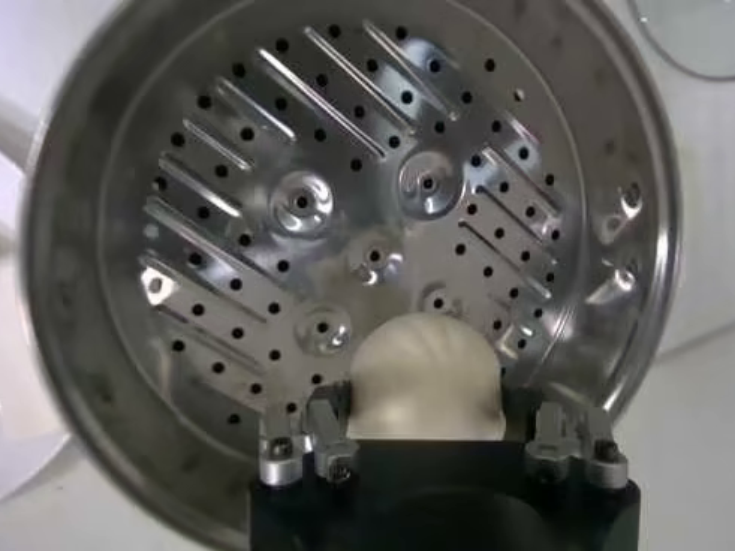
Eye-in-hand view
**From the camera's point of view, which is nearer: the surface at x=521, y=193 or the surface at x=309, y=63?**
It looks like the surface at x=309, y=63 is nearer.

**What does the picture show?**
A gripper holds a pale, rounded object over a round metal steamer pan with a perforated bottom.

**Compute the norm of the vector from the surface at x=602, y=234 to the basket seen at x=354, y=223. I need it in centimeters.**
They're about 15.6 cm apart.

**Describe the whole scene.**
A shiny, round metal pan with holes, ridges and dimples in its bottom sits on a whitish surface. At the lower edge, a black gripper with grey metal parts has a smooth, cream-coloured object between its jaws. Parts of other pale or clear items show at the left and upper right edges.

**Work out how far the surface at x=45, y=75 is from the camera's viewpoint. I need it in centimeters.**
It's about 35.4 cm away.

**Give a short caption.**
Gripper with pale object over metal steamer

